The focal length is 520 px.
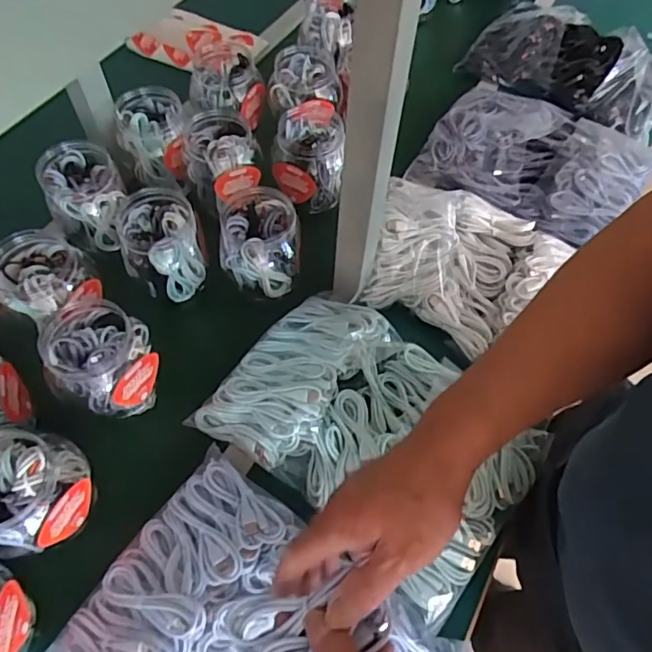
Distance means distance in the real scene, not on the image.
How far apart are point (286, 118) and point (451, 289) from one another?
338 millimetres

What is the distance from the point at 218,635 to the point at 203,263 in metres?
0.445

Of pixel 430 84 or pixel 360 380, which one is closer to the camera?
pixel 360 380

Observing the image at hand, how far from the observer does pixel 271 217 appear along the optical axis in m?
0.652

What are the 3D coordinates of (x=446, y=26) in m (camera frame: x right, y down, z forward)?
(0.273, -0.676, 1.171)

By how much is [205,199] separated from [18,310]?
0.326 m

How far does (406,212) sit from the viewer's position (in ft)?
2.473

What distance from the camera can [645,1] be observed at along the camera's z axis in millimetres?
1434

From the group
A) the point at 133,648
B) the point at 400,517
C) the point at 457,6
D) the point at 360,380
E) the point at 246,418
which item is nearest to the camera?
the point at 400,517

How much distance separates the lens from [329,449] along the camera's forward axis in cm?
59.7

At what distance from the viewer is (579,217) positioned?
770 millimetres

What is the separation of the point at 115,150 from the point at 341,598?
0.684m

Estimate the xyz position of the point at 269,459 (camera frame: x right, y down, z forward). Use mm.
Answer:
(-66, 157, 609)

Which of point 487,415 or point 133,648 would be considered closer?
point 487,415

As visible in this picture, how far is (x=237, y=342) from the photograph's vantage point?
0.799 m

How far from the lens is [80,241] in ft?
2.472

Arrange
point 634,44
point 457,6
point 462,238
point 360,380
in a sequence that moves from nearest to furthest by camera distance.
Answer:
point 360,380 → point 462,238 → point 634,44 → point 457,6

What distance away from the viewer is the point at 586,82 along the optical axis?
941mm

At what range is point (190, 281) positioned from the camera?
2.320 ft

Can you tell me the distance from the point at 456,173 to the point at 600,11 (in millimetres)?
979

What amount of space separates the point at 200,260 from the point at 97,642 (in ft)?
1.469

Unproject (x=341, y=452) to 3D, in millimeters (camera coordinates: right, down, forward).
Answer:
(18, 147, 602)

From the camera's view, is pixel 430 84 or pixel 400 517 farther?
pixel 430 84
